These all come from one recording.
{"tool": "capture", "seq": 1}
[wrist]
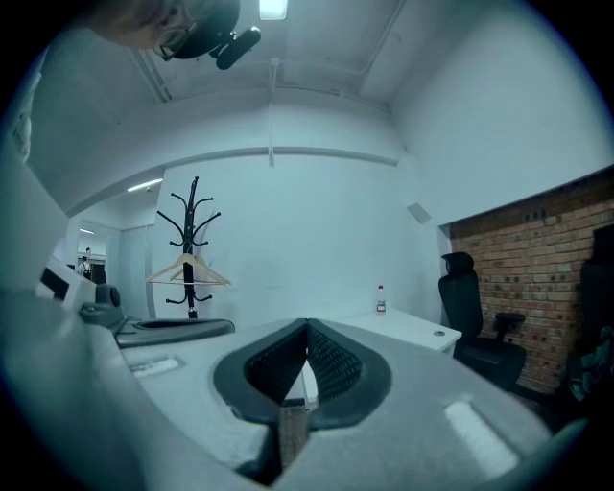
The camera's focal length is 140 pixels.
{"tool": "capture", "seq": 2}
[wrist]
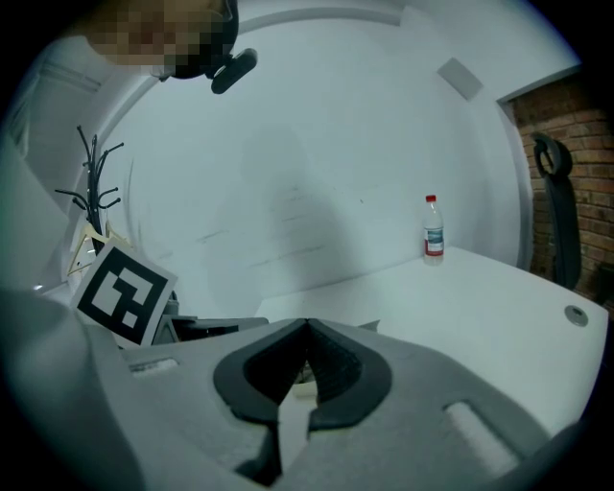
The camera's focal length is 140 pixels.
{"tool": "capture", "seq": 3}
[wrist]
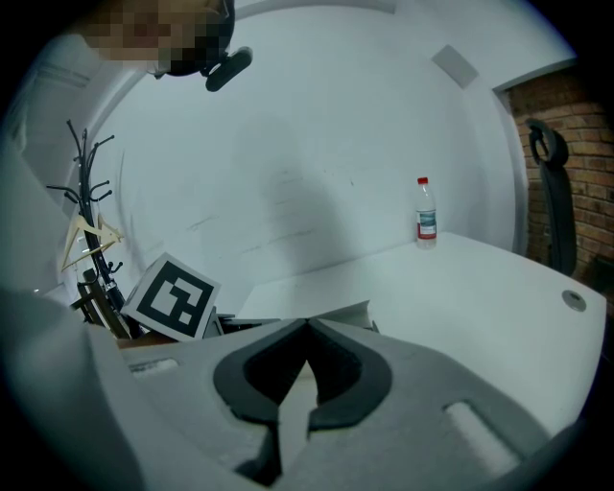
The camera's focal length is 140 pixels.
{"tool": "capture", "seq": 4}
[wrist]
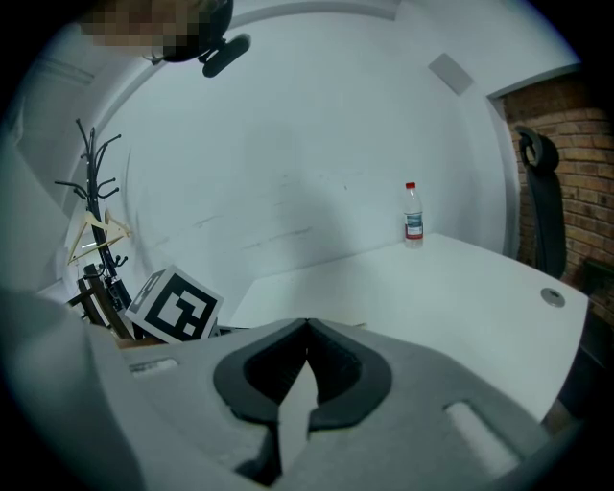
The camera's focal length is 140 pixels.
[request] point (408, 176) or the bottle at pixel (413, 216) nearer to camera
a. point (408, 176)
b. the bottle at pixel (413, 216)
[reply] b
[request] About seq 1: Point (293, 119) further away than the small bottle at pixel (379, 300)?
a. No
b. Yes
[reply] b
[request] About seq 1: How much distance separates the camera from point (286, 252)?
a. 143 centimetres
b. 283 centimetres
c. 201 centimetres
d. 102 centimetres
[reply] d
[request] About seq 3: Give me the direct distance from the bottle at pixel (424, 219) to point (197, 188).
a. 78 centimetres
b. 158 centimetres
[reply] a
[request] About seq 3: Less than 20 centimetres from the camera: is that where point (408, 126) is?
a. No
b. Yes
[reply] a
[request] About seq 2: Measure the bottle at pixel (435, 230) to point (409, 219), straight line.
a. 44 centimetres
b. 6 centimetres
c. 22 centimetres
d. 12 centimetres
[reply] d
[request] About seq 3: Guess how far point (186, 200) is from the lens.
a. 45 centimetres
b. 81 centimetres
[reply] a
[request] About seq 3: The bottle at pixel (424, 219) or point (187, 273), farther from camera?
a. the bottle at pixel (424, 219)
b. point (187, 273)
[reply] a
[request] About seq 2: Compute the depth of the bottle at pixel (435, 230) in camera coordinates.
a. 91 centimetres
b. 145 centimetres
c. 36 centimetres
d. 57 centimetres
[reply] c
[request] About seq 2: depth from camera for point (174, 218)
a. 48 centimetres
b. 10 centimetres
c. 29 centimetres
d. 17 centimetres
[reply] a
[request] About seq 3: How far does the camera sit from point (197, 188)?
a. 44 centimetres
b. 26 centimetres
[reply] a
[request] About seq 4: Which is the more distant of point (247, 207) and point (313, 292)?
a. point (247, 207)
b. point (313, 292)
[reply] a
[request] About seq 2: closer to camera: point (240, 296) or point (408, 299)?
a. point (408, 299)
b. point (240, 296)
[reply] a
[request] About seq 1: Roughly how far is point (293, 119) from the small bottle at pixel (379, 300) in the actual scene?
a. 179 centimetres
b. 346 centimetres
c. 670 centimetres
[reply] a
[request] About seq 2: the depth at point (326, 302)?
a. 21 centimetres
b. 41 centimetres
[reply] b
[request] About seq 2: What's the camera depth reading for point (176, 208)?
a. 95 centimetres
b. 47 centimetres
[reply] b
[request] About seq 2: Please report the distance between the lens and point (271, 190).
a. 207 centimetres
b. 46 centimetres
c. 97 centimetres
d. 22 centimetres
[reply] b
